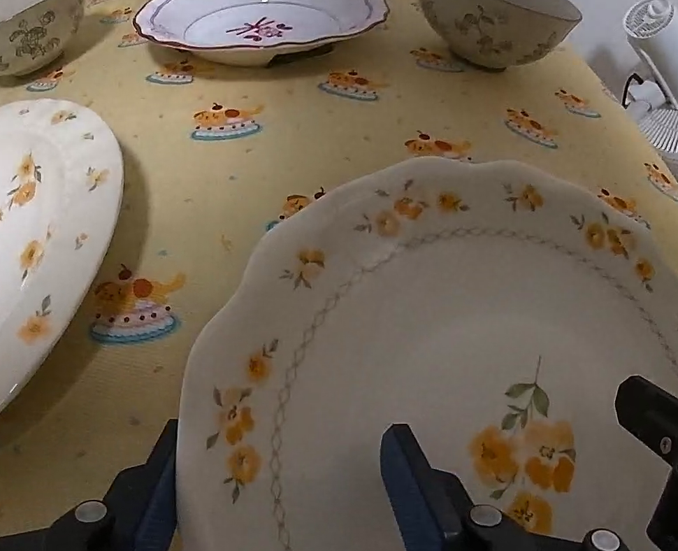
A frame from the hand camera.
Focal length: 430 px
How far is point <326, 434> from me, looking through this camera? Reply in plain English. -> It's about 0.121 m away.
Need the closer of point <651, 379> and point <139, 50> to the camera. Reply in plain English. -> The closer one is point <651, 379>.
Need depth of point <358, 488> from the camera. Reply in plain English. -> Roughly 0.115 m.
